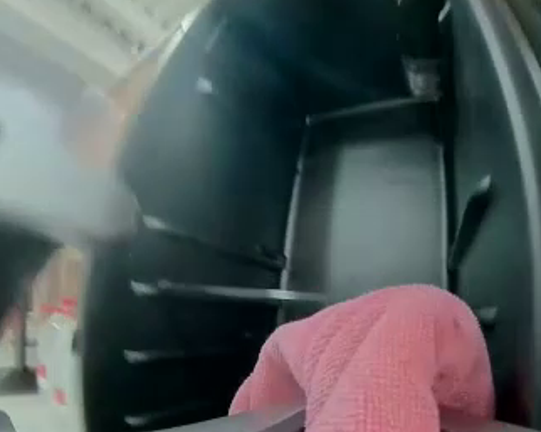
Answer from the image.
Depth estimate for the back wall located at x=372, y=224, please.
The camera sees the back wall located at x=372, y=224 at a depth of 38.9 cm.
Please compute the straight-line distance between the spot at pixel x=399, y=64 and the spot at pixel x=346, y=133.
Between the spot at pixel x=399, y=64 and the spot at pixel x=346, y=133, the distance is 16.0 cm.
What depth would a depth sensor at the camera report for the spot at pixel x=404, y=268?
The depth of the spot at pixel x=404, y=268 is 33.3 cm.
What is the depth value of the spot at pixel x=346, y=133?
From the viewpoint of this photo, the spot at pixel x=346, y=133 is 48.5 cm away.
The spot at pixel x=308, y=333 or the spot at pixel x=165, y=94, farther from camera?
From the camera's viewpoint, the farther of the spot at pixel x=308, y=333 and the spot at pixel x=165, y=94 is the spot at pixel x=165, y=94.
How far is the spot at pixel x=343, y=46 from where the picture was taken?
From the lens, the spot at pixel x=343, y=46 is about 37.8 cm away.
